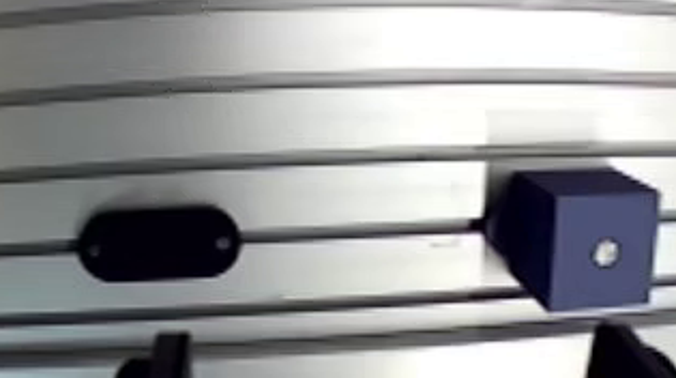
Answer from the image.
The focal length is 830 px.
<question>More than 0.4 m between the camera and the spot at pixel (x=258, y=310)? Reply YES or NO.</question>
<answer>YES.</answer>
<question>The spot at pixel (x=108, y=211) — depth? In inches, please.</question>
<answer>20.3 in from the camera.</answer>
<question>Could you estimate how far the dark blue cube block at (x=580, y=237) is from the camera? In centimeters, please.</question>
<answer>Close to 48.9 cm.</answer>
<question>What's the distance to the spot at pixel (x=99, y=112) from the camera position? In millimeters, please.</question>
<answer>Looks like 499 mm.</answer>
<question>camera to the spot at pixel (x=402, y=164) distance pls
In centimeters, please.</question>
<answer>53.5 cm from the camera.</answer>
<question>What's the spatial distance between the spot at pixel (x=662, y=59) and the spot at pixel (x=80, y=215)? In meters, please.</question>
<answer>Roughly 0.411 m in a straight line.</answer>
